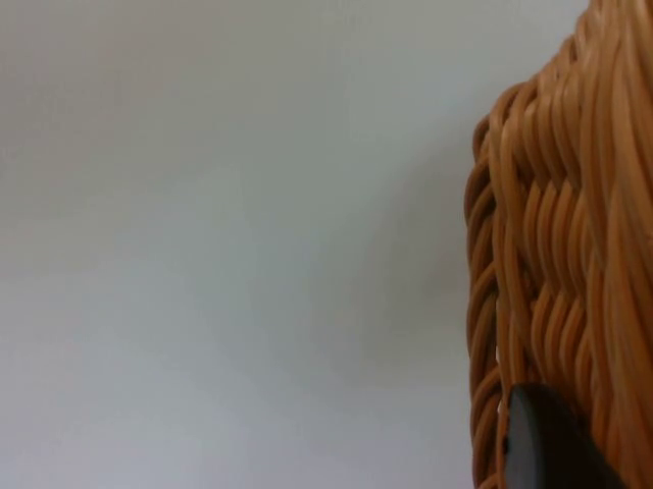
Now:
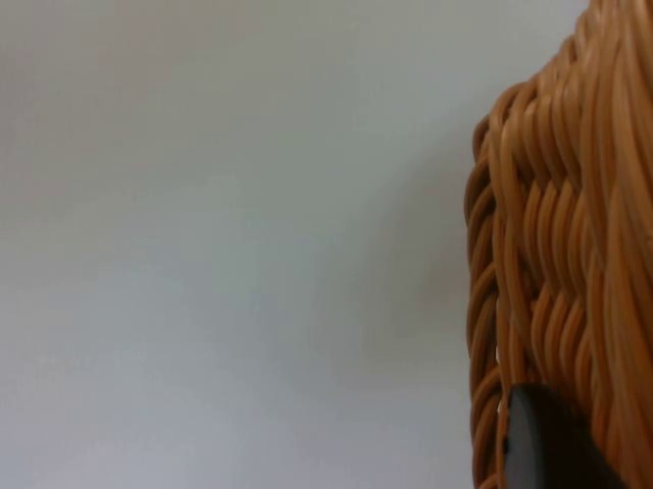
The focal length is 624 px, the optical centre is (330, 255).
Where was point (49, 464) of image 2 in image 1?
[50, 459]
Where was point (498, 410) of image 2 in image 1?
on the gripper
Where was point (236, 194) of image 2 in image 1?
[235, 188]
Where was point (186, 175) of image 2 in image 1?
[185, 169]
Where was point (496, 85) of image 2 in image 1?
[496, 77]
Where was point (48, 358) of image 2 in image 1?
[48, 353]
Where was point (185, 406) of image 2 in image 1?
[185, 401]
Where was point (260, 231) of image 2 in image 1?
[260, 225]
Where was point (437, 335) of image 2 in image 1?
[438, 329]
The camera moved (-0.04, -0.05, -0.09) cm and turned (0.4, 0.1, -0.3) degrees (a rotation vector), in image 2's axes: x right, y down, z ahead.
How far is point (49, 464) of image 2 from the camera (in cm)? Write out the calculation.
Same point in image 1: (50, 459)
Lens distortion: small
Corrected for the turn = (50, 459) rotated by (-0.4, -0.1, 0.3) degrees = (47, 463)
Shift in x = 47 - 49 = -2 px, too small to triangulate
Depth by eye ~ 21.3 cm
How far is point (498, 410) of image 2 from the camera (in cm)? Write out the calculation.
Same point in image 1: it moves with the camera, so can't triangulate
Depth by eye ~ 13.5 cm
